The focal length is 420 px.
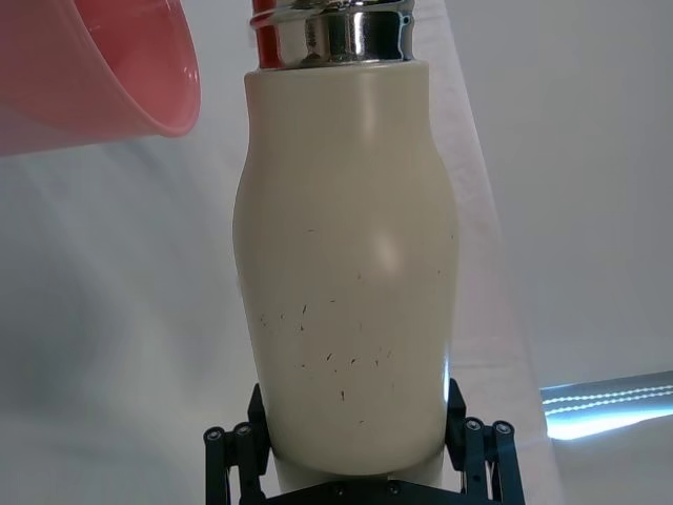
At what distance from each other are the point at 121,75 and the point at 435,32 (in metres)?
0.601

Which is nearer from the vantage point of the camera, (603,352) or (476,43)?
(476,43)

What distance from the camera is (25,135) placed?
106 mm

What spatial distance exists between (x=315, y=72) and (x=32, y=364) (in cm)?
14.6

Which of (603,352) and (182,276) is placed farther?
(603,352)

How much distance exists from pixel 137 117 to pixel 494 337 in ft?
1.740

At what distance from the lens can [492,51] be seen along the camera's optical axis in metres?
0.656

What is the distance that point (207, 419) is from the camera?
27.2 centimetres

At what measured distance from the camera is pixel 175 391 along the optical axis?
9.47 inches

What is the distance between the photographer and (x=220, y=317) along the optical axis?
32.5 centimetres

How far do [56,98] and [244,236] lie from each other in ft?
0.171

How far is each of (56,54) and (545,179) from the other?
0.727 meters

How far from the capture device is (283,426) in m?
0.136

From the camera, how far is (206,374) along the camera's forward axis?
0.931 feet

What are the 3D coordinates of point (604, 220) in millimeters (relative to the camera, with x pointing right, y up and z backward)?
(448, 66, -695)

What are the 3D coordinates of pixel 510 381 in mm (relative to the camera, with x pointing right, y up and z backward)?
(222, -159, -536)

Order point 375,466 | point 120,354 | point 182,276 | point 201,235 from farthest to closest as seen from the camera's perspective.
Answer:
point 201,235 → point 182,276 → point 120,354 → point 375,466

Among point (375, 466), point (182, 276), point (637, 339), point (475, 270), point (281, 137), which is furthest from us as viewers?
point (637, 339)

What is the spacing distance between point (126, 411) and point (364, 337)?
0.146m

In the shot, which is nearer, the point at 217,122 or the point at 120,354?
the point at 120,354

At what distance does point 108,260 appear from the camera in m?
0.203

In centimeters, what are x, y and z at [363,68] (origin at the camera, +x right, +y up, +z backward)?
(0.5, 4.1, -8.9)

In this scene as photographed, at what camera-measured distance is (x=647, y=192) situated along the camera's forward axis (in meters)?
0.687
